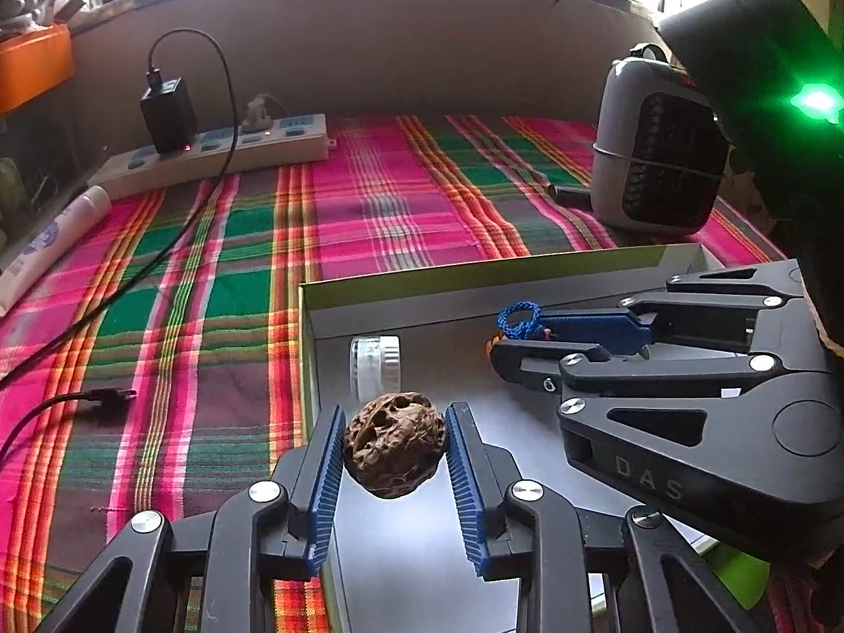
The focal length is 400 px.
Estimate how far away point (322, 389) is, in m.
0.168
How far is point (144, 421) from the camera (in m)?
0.155
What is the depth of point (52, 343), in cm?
18.0
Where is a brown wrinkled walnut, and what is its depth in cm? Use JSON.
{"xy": [395, 438], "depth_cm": 10.1}
